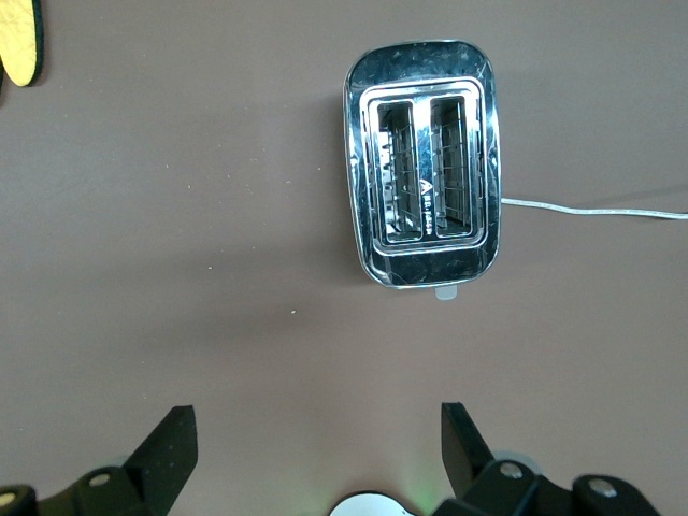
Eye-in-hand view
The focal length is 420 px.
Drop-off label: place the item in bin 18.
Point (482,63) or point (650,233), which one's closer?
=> point (482,63)
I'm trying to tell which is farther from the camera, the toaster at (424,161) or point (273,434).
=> point (273,434)
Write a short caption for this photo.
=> A chrome two-slot toaster sits on a plain grey surface, seen from above with dark gripper fingers at the bottom edge.
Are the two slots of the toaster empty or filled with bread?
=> Empty
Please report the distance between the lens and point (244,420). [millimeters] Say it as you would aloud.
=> six hundred seventy-four millimetres
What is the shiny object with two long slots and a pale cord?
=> A toaster
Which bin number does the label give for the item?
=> The label says the item goes in bin 18.
